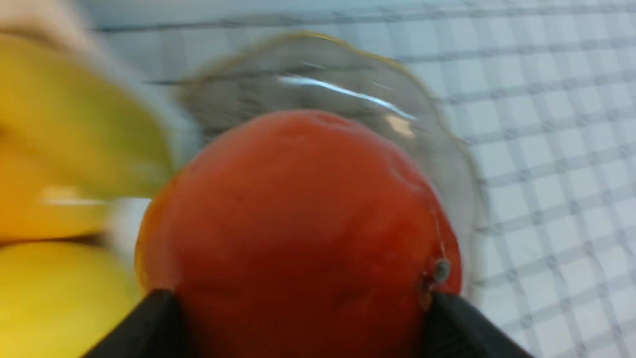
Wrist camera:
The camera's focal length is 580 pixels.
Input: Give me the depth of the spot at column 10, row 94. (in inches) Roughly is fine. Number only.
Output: 9
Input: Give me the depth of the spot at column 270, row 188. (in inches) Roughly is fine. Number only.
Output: 4
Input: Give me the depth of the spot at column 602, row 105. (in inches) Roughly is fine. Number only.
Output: 24
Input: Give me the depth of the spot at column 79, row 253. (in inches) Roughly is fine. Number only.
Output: 10
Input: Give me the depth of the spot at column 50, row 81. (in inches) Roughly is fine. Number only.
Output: 9
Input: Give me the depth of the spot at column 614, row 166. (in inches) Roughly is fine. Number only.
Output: 23
